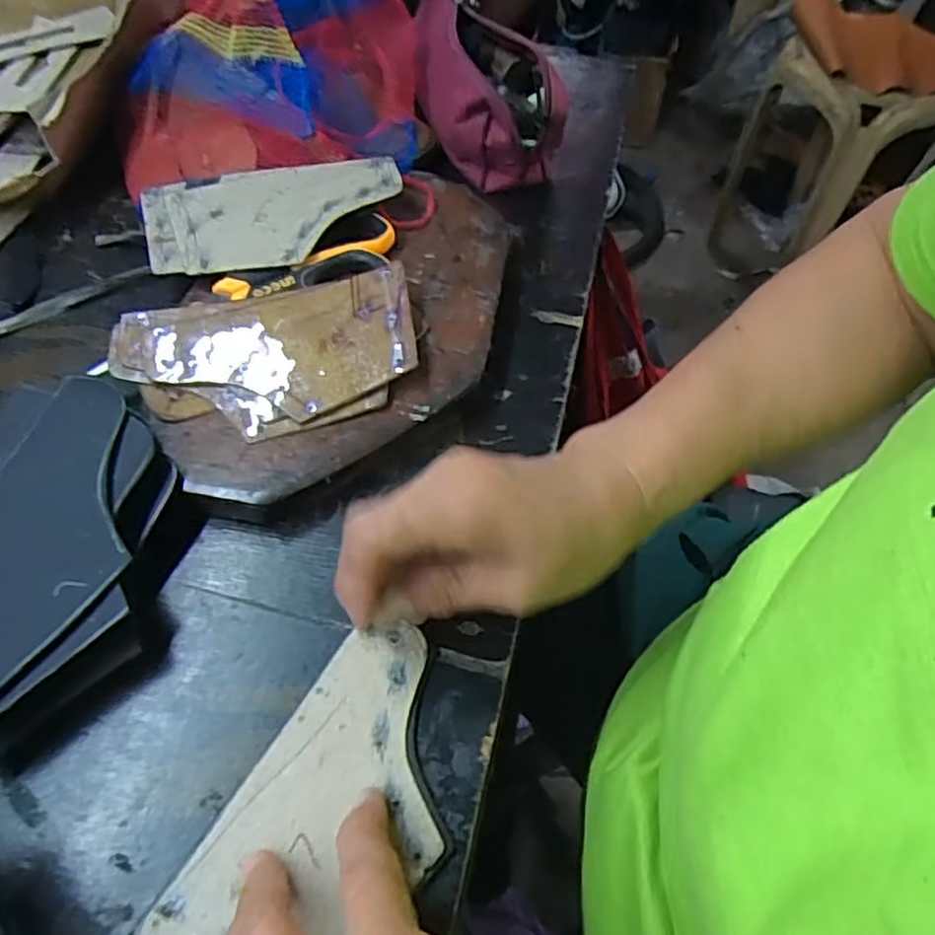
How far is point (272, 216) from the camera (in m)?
0.409
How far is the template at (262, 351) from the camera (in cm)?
36.1
